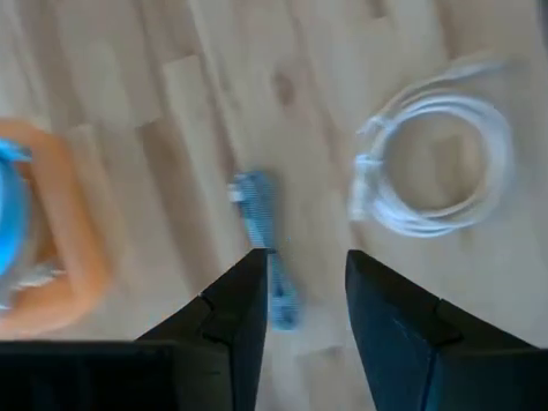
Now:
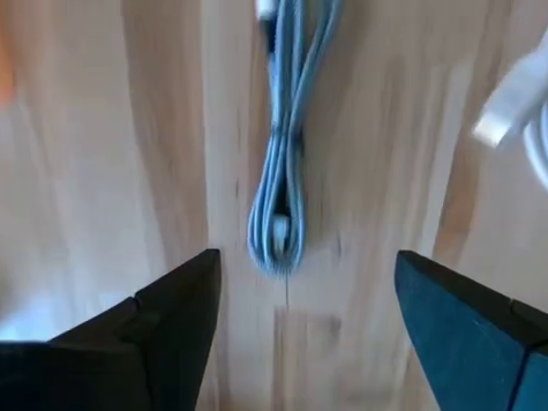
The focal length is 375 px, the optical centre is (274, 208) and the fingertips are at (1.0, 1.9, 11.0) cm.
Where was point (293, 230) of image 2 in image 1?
[290, 301]
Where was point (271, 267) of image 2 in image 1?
[286, 327]
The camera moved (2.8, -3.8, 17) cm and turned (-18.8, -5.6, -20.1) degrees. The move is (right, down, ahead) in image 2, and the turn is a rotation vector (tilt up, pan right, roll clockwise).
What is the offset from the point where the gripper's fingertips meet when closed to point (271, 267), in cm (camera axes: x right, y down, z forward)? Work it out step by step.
Match in image 1: (286, 327)
Lens distortion: small
With the camera's turn undone = (286, 327) rotated by (18.8, 5.6, 20.1) degrees = (302, 206)
Disparity in y = 206 - 267 = -61 px
Pixels from centre = 206 - 208 = -2 px
Depth = (focal length × move down - pixels from centre × move ahead) / disparity = (375 × (-3.8) - (-2) × 17) / (-61) = (-1425 - (-34)) / (-61) = -1391 / (-61) = 22.8 cm
Right of the camera = (x - centre x) × depth / focal length = (271 - 274) × 22.8 / 375 = -0.2 cm
Down from the camera = (y - centre y) × depth / focal length = (267 - 208) × 22.8 / 375 = 3.6 cm
Offset = (right, down, depth) - fingertips = (-0.2, 3.6, 22.8) - (1.0, 1.9, 11.0) = (-1.2, 1.7, 11.8) cm
Between the fingers? no
